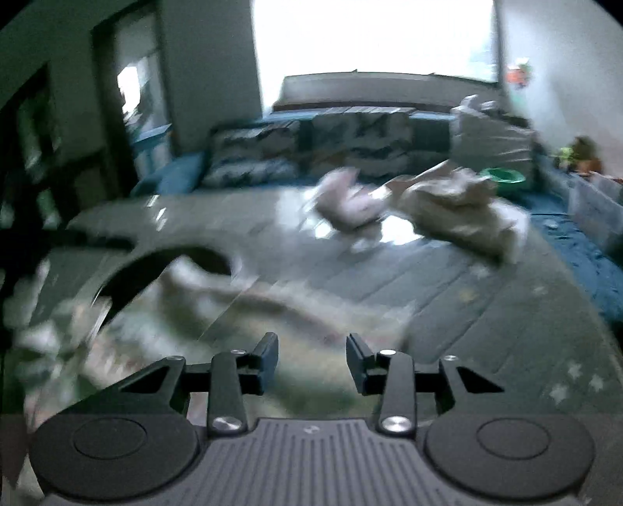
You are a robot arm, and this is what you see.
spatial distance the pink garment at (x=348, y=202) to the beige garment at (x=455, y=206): 6.9 inches
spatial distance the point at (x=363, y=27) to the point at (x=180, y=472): 114.0 inches
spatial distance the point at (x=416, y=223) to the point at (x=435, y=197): 2.1 inches
